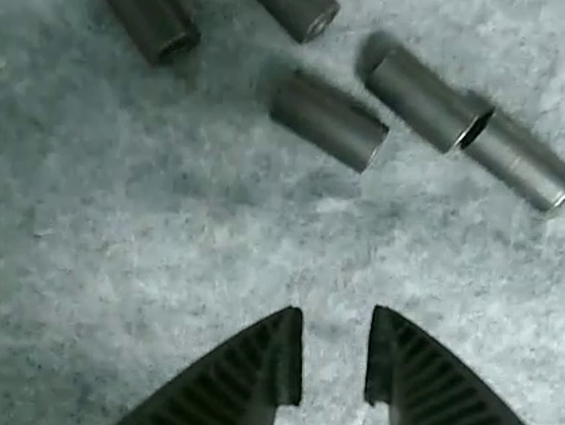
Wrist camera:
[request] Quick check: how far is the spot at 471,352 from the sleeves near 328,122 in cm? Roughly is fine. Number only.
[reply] 9
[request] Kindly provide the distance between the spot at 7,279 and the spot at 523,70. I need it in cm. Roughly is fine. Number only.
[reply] 18
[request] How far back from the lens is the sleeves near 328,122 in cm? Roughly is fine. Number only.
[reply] 19
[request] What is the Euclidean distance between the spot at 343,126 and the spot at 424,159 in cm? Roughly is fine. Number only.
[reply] 3
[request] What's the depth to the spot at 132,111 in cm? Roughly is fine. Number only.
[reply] 20
